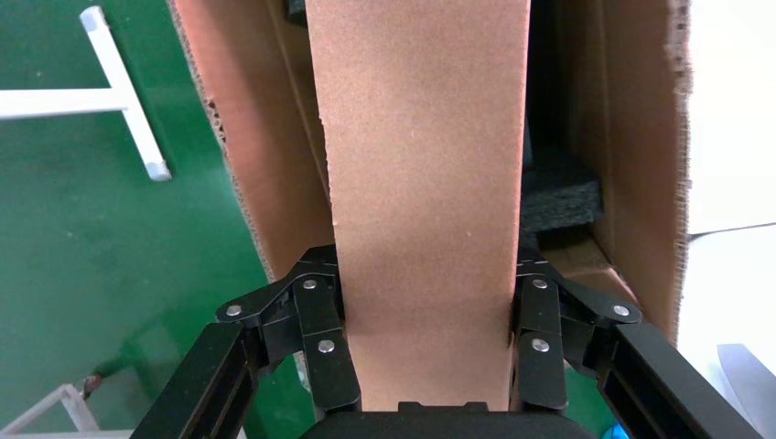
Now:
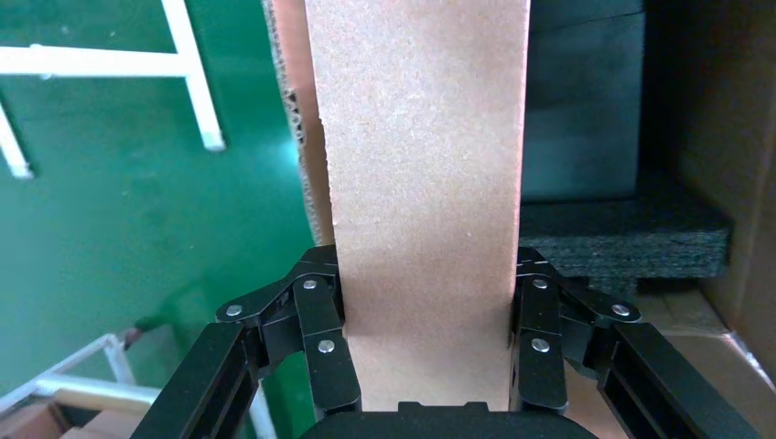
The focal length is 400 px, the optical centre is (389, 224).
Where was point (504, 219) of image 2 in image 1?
moved
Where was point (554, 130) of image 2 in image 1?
hidden
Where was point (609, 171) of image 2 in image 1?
hidden
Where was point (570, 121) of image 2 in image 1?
hidden
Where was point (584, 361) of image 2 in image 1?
on the gripper
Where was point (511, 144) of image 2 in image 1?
moved
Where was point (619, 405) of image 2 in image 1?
on the gripper
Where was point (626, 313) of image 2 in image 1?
on the gripper
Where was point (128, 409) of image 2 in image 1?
out of view
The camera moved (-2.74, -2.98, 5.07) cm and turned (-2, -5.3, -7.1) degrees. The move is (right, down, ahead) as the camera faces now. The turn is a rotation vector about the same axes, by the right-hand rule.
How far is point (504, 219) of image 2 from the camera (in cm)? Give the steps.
In image 1: it moved, so can't triangulate
Estimated depth ≈ 11.8 cm
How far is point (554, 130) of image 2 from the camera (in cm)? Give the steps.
In image 1: hidden, so can't triangulate
Estimated depth ≈ 39.9 cm
